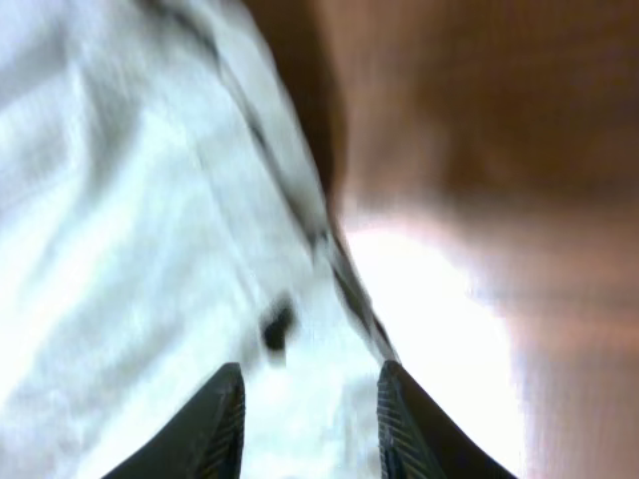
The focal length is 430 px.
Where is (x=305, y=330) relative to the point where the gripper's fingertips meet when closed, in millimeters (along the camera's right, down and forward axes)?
(-3, -3, 56)

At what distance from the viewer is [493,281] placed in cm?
12.5

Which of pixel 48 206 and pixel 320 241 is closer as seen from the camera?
pixel 320 241

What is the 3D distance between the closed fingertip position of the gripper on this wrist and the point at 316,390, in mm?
67

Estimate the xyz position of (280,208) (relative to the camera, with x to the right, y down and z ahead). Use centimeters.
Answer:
(-1.3, -1.0, 13.9)

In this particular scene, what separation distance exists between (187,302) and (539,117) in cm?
13.0

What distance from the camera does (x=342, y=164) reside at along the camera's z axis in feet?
0.421

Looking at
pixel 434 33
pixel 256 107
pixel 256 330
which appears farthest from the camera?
pixel 256 330

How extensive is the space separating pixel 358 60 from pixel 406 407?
0.089m

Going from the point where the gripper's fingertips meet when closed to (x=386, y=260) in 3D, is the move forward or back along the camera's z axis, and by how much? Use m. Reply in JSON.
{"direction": "forward", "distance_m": 0.039}

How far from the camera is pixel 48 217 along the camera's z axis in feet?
0.554

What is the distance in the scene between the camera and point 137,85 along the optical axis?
0.461 ft

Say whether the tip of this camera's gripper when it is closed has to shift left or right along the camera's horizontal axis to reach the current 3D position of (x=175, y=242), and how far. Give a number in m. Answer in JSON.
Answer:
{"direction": "left", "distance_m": 0.050}

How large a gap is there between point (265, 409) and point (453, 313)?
0.084 metres

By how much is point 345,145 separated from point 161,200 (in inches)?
2.72

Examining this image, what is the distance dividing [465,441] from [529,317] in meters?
0.073

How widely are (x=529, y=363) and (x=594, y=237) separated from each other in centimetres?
4.2

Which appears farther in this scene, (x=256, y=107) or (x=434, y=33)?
(x=256, y=107)

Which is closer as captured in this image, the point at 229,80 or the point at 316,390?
the point at 229,80

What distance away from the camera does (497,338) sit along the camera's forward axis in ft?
0.425

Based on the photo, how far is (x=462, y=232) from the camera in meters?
0.123

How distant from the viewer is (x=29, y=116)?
0.159m

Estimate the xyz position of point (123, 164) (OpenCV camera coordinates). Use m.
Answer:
(-0.069, -0.026, 0.150)

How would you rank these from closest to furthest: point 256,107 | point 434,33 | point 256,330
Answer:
point 434,33
point 256,107
point 256,330

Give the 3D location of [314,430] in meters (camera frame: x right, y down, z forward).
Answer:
(-0.002, 0.073, 0.165)

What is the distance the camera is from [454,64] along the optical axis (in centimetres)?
11.0

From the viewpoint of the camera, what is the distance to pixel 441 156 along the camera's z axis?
0.118 meters
